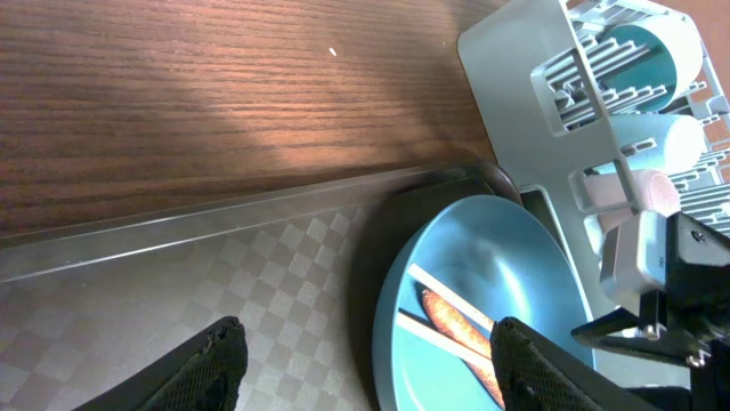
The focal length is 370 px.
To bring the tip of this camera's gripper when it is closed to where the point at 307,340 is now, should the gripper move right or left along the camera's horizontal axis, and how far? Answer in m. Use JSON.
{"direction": "left", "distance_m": 0.034}

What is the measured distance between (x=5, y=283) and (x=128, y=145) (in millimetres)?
78

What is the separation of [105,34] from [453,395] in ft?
1.011

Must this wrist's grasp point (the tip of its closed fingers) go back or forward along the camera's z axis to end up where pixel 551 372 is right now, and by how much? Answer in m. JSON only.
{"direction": "back", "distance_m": 0.027}

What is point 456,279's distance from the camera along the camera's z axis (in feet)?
0.946

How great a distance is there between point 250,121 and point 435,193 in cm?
15.0

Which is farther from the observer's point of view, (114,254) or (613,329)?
(613,329)

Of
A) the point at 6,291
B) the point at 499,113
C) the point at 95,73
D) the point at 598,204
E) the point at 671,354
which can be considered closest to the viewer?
the point at 6,291

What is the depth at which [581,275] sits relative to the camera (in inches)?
12.86

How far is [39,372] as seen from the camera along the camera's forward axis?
0.488 feet

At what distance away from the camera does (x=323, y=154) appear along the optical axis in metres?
0.255

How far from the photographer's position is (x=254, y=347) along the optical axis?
197mm

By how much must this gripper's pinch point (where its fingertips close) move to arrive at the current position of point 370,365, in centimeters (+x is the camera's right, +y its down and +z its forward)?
(0.2, 6.7, 13.6)

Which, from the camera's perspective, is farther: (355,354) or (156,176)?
(355,354)

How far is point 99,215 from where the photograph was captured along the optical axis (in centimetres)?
17.5

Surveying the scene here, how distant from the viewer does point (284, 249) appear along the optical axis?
0.720ft

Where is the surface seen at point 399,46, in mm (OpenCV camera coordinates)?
(28, -141, 327)

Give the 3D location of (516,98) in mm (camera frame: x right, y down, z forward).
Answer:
(135, -97, 336)

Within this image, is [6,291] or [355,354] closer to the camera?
[6,291]

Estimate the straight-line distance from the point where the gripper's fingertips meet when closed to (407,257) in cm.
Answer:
11.4

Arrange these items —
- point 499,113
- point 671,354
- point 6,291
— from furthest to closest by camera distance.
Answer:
point 499,113, point 671,354, point 6,291

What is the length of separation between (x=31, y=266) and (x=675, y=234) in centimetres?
27.3

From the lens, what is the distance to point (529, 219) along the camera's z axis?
0.284 m

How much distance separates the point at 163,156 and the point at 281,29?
12.6 centimetres

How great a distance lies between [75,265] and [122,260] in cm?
1.8

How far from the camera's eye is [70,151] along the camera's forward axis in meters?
0.175

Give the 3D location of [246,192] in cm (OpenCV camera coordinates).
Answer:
(-7.2, -0.8, 21.9)
